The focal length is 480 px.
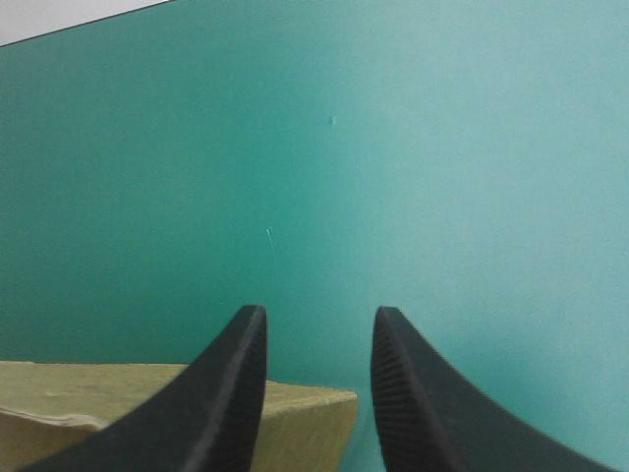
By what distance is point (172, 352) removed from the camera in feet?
1.092

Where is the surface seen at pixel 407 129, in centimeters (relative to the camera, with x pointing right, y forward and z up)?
(6.1, 31.7, 5.5)

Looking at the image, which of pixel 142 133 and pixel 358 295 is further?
pixel 142 133

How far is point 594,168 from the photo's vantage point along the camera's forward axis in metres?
0.274

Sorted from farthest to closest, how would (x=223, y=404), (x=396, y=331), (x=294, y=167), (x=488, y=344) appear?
(x=294, y=167) > (x=488, y=344) > (x=396, y=331) > (x=223, y=404)

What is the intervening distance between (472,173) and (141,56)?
0.945 ft

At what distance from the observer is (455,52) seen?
0.320 metres

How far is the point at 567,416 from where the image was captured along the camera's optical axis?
0.248 metres

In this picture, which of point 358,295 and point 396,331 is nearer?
point 396,331

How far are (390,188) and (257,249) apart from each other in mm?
99

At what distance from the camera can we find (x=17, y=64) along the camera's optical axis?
0.463 metres

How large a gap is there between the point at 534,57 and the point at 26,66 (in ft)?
1.428

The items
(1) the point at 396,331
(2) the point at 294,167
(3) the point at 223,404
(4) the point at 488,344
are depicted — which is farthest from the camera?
(2) the point at 294,167

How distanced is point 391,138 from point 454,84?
5.2 cm

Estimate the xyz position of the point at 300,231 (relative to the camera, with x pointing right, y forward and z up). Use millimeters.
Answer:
(-9, 325, -12)

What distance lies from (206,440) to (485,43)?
31.1 cm

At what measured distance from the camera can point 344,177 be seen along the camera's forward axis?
1.064 feet

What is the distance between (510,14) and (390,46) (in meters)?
0.077

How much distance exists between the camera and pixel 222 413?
7.4cm

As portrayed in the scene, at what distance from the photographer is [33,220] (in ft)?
1.333

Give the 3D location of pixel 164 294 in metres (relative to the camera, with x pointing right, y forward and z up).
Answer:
(-0.106, 0.347, -0.058)

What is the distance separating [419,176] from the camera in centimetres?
30.7

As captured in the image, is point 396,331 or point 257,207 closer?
point 396,331
